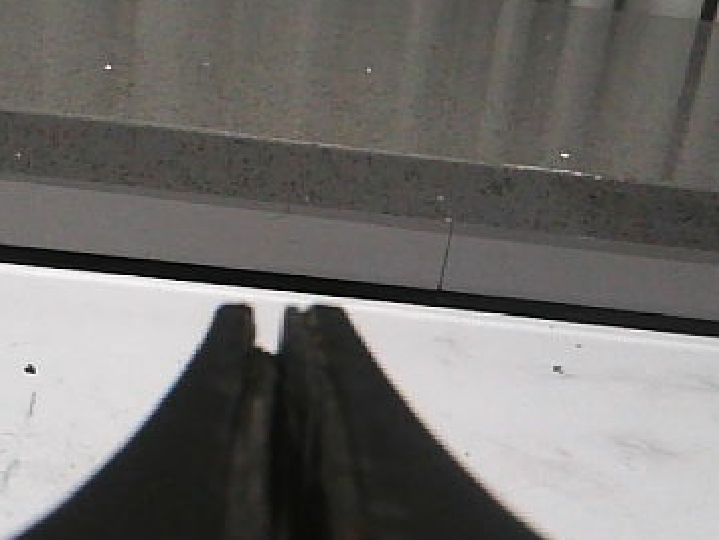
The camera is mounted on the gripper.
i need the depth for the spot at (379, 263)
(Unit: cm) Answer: ~60.9 centimetres
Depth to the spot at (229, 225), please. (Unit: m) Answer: ~0.590 metres
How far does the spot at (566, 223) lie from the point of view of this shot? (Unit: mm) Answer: ~595 millimetres
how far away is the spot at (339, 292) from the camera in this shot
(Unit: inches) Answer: ~24.3 inches
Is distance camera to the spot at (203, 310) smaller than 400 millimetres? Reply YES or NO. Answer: NO
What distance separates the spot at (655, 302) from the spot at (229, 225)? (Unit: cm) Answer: ~26.4 centimetres
